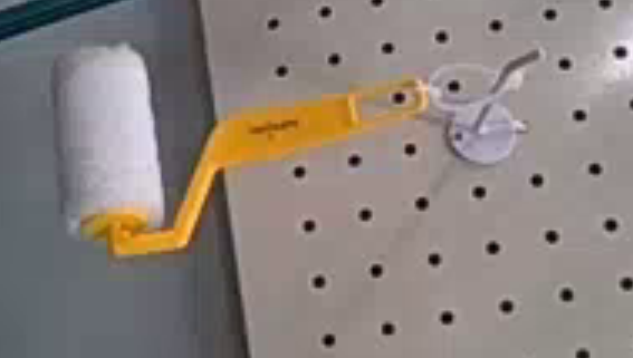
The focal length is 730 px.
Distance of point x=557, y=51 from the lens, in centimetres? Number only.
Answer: 37.8
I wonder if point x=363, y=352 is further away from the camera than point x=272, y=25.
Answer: no
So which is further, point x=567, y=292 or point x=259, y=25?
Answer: point x=259, y=25
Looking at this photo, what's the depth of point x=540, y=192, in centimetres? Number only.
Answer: 35.9
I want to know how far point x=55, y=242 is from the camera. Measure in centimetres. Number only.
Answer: 41.1
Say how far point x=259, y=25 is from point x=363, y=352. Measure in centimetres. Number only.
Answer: 18.6
